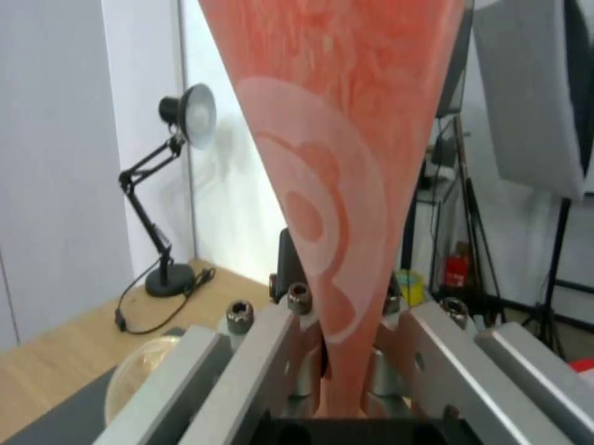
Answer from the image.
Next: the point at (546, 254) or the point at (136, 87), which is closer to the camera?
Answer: The point at (136, 87)
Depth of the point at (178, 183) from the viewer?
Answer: Approx. 1.014m
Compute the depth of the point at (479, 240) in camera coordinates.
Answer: Approx. 2.518m
